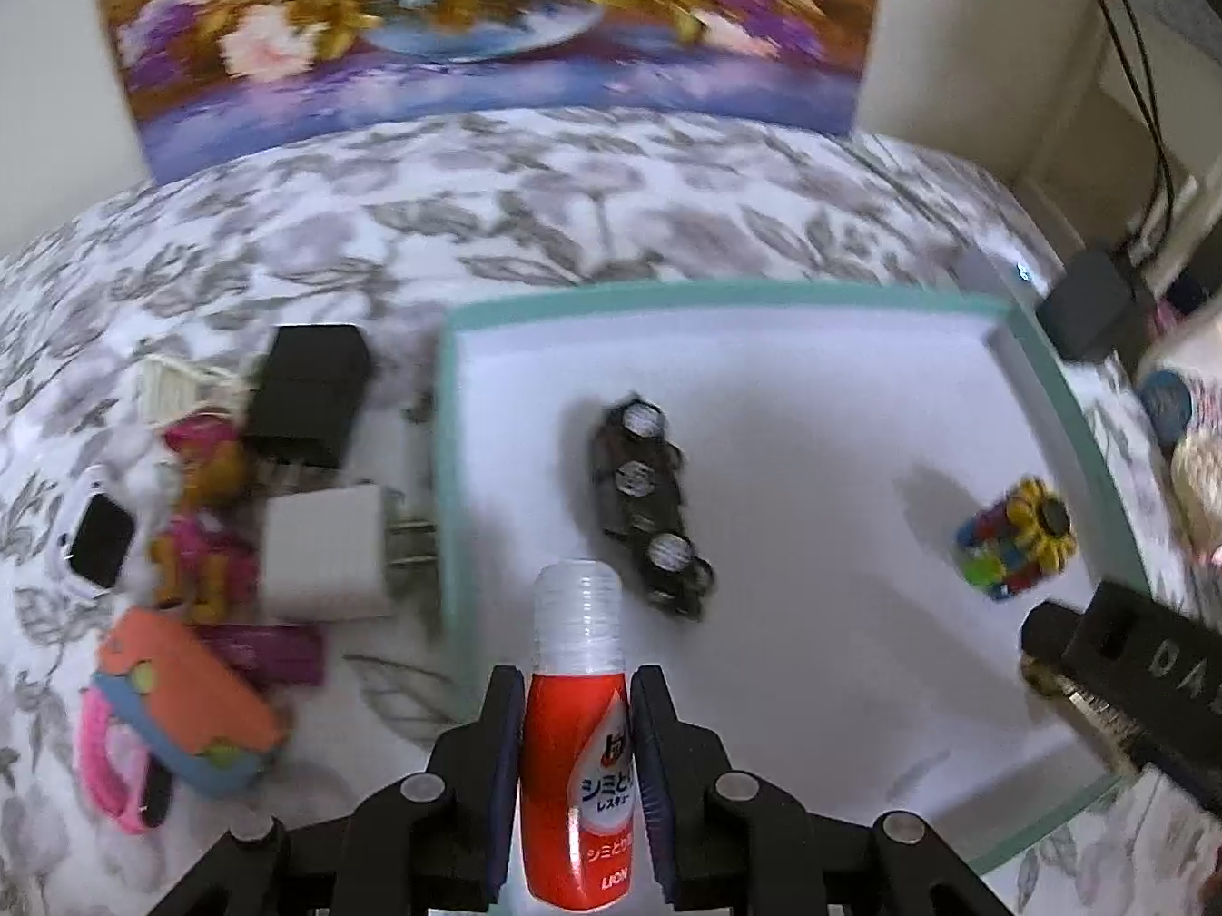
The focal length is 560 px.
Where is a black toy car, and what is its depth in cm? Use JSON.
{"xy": [651, 506], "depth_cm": 16.0}
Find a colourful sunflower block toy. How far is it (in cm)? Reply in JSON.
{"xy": [1019, 543], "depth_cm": 14.9}
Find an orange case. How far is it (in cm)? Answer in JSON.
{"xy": [188, 717], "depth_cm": 13.8}
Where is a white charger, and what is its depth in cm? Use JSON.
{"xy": [332, 552], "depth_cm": 16.2}
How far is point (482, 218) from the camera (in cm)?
25.3
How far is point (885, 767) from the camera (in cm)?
15.6
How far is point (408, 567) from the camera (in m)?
0.187
